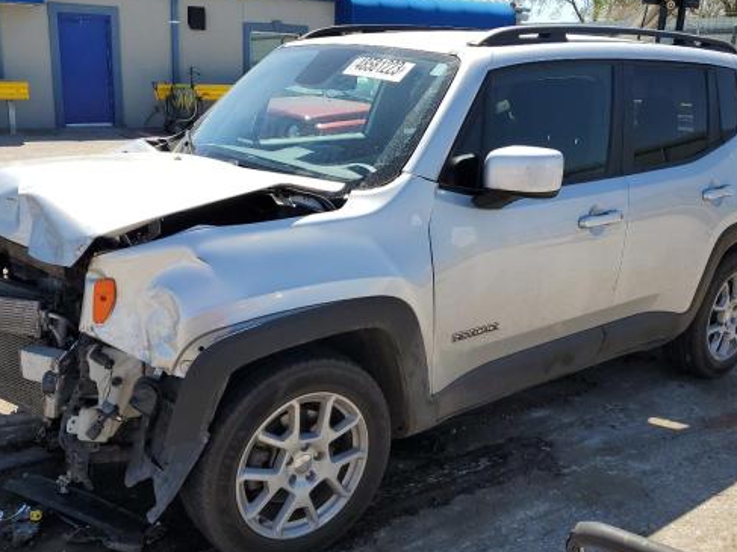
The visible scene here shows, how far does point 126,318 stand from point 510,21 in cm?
2099

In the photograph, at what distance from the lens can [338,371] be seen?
3060 millimetres

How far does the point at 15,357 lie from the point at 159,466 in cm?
83

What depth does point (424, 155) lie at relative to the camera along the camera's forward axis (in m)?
3.38

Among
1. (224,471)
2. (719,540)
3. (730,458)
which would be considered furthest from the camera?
(730,458)

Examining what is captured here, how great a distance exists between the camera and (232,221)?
3.10m

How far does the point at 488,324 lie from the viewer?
11.8 feet

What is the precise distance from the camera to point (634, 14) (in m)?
14.7

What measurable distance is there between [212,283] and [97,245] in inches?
17.3

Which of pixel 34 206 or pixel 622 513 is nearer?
pixel 34 206

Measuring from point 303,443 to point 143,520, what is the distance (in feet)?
2.46

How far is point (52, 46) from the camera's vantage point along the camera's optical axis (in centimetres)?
1692

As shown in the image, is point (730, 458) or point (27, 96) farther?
point (27, 96)

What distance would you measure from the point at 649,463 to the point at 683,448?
30 cm

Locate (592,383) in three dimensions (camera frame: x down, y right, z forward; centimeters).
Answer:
(66, 138, 513)

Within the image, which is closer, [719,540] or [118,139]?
[719,540]

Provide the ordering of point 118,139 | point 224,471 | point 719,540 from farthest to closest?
point 118,139, point 719,540, point 224,471

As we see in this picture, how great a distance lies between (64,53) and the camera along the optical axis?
56.4ft

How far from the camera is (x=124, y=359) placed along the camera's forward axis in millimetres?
2862

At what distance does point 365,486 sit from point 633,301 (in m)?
1.89

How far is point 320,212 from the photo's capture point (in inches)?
124

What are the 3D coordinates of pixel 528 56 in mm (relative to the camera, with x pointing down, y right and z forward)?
(-990, 724, 3780)

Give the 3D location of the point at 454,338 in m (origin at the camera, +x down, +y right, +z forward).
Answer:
(0.26, 0.36, 3.48)
